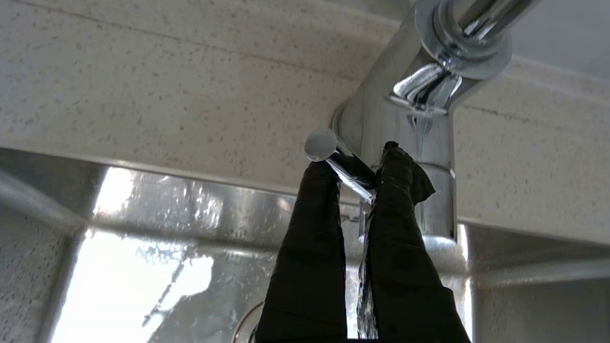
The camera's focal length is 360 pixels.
* **the point at 61,6 compared to the point at 552,290, nearer:** the point at 61,6
* **the point at 132,254 depth from viewpoint:** 36.9 centimetres
* **the point at 20,228 or the point at 115,47 nearer camera:** the point at 115,47
* **Euclidean the point at 11,241–the point at 552,290:** 48.4 centimetres
* **3D dist the point at 20,228 to the point at 132,254:** 11.3 centimetres
* **3D distance between the point at 115,47 and the point at 469,159:** 23.3 centimetres
* **depth at the point at 469,159:** 24.0 centimetres
